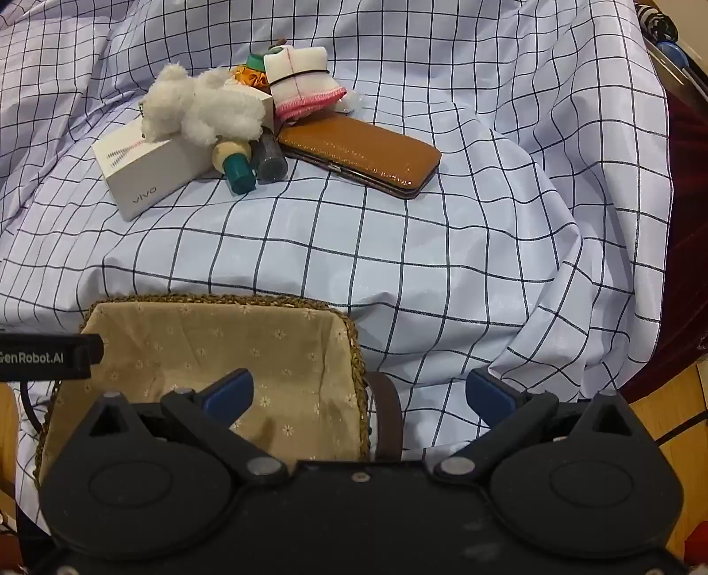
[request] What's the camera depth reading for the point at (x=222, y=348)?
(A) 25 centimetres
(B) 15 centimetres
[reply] A
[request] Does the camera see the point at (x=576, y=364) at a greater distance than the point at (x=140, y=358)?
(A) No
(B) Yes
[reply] A
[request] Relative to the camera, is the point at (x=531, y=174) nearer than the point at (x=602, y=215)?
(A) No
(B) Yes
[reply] A
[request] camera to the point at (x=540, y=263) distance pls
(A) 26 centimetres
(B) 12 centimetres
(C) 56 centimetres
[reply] A
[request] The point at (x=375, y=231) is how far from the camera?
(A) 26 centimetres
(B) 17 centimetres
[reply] A
